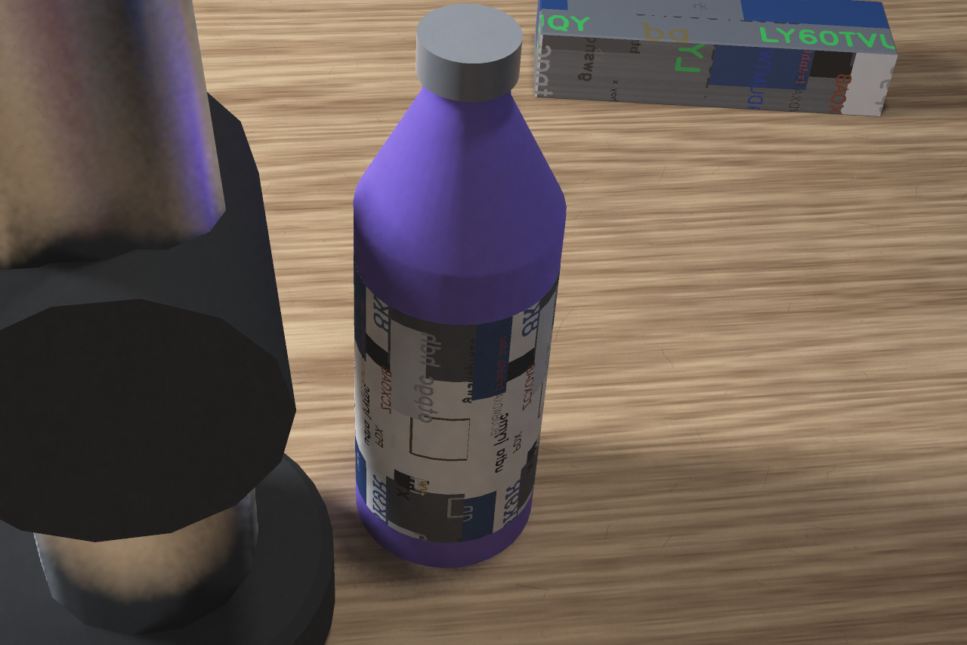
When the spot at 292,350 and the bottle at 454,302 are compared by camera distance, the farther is the spot at 292,350.
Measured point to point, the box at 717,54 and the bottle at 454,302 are 33 cm apart.
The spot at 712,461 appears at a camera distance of 59 cm.
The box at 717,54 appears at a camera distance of 74 cm.
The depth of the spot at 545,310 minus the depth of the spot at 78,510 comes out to 7 cm.
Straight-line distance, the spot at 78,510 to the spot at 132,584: 6 cm.
